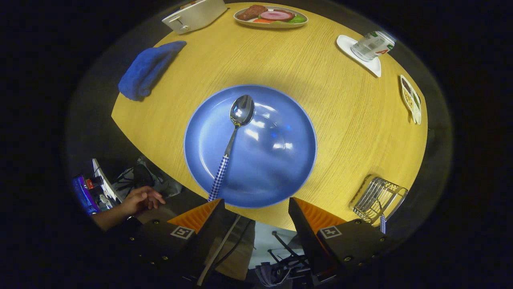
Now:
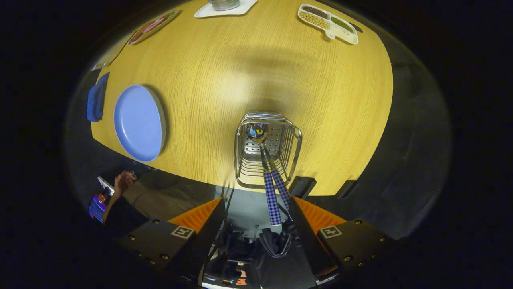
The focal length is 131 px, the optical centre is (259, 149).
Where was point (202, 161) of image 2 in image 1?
hidden
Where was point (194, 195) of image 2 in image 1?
[242, 237]
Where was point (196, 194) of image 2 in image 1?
[243, 235]
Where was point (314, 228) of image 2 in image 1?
on the gripper
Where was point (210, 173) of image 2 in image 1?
hidden
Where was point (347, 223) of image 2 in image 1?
on the gripper
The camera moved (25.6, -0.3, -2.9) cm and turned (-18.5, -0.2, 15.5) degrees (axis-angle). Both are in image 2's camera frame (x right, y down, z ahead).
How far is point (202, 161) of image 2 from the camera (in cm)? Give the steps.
Same point in image 1: hidden, so can't triangulate
Estimated depth ~ 28.8 cm
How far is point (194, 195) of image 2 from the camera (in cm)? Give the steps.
Same point in image 1: (242, 237)
Lens distortion: too large to triangulate
Estimated depth ~ 41.7 cm
